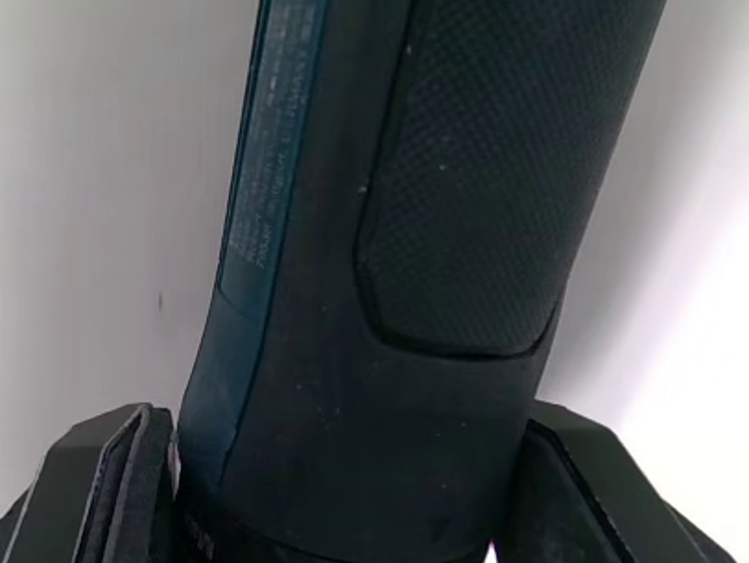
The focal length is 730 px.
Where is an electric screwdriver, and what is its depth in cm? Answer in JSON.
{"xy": [441, 80], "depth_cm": 6.0}
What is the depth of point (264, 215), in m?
0.070
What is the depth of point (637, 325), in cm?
10.2
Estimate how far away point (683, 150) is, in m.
0.090
